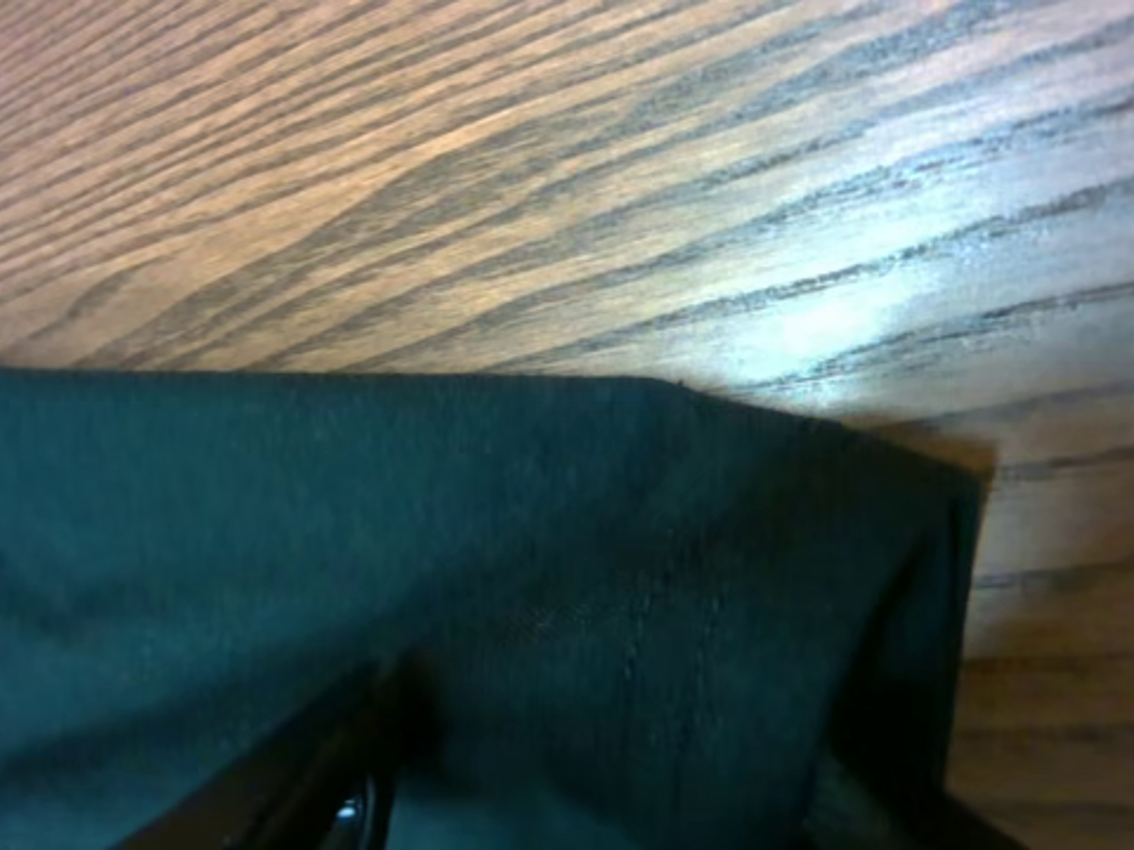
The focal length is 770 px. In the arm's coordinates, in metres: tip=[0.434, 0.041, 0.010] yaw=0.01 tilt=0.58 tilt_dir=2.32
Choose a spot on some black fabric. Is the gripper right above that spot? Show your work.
Black fabric: pixel (657, 565)
Spot straight below the gripper: (598, 678)
Gap right in the image: about 0.008 m
Gap up in the image: about 0.016 m
Image right, in the arm's axes = (cos(yaw), sin(yaw)) = (cos(0.01), sin(0.01)) = (1.000, 0.010)
Image up, in the arm's axes = (-sin(yaw), cos(yaw)) = (-0.010, 1.000)
Move = gap right * image right + gap up * image up = 0.008 * (1.000, 0.010) + 0.016 * (-0.010, 1.000) = (0.008, 0.016) m
Goal = tip + move = (0.434, 0.041) + (0.008, 0.016) = (0.442, 0.057) m
Distance to move = sqrt(0.008^2 + 0.016^2) = 0.018 m
Lined up (within 0.02 m)? 0.018 < 0.02, so yes
